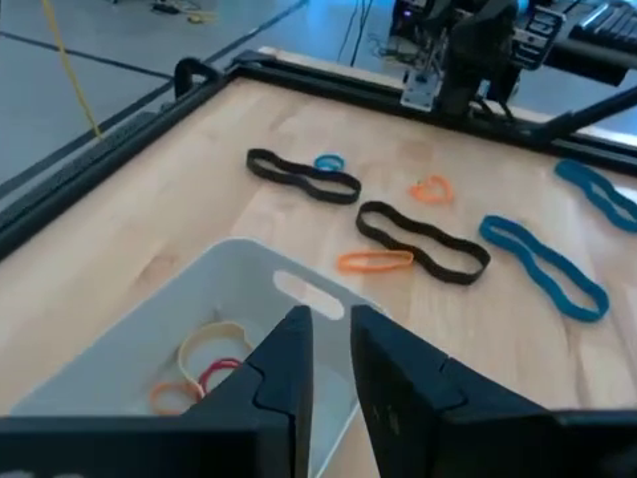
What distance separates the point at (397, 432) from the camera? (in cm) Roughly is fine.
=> 7 centimeters.
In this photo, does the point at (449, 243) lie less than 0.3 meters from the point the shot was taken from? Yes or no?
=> No
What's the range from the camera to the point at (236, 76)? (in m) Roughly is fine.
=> The camera is 0.72 meters from the point at (236, 76).
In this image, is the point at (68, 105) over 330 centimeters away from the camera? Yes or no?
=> No
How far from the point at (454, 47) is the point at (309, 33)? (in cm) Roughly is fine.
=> Approximately 333 centimeters.
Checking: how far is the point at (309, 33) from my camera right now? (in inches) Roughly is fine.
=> 143 inches or so.
